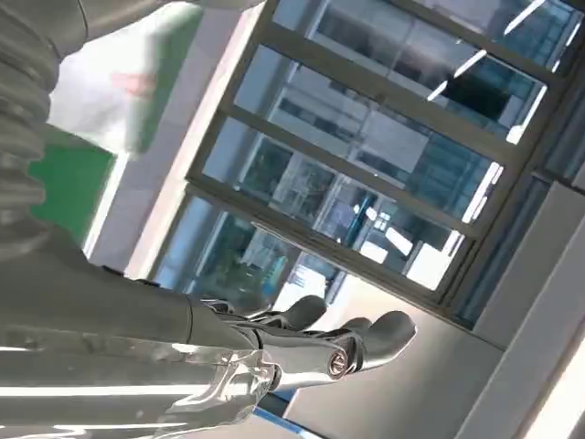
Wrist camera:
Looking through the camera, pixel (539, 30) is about 2.77 m away.
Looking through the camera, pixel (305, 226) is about 3.05 m away.
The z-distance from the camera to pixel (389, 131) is 2.98 m.
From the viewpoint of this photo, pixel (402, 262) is 3.00 m away.
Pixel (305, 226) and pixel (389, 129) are 0.98 m apart.
